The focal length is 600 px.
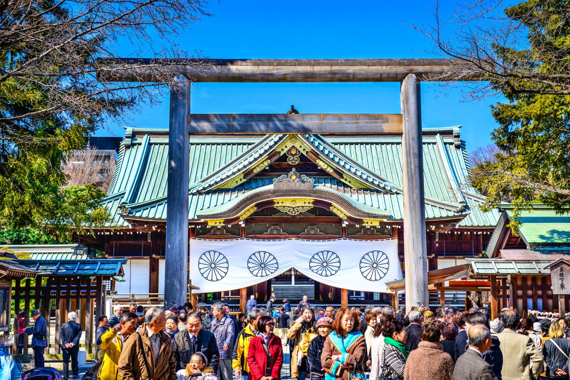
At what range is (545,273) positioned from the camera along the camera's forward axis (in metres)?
12.5

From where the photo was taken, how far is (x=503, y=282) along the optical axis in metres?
13.5

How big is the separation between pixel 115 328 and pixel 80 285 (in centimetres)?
736

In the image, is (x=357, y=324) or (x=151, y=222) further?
(x=151, y=222)

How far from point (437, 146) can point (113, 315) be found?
19141 mm

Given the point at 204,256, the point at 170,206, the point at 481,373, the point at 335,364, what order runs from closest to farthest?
1. the point at 481,373
2. the point at 335,364
3. the point at 170,206
4. the point at 204,256

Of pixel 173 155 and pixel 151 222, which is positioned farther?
pixel 151 222

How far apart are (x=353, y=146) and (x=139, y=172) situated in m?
8.88

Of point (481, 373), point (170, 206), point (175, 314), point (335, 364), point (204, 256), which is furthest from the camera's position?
point (204, 256)

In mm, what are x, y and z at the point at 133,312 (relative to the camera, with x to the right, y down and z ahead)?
(-1546, 1255, 6105)

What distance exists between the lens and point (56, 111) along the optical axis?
8.11 m

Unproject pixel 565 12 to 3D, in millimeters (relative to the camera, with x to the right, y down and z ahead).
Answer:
(4329, -2741, 9203)

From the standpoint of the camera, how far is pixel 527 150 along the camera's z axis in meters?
11.6

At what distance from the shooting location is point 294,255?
18.5 m

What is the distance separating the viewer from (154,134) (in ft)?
84.1

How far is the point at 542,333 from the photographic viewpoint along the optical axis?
804 cm

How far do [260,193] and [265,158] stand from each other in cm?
180

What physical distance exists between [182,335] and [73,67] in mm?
3792

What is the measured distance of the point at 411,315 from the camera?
8102 millimetres

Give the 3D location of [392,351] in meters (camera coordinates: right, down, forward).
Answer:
(1.07, 1.60, 5.93)

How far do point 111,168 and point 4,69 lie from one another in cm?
3662

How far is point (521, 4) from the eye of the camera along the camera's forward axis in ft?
37.9
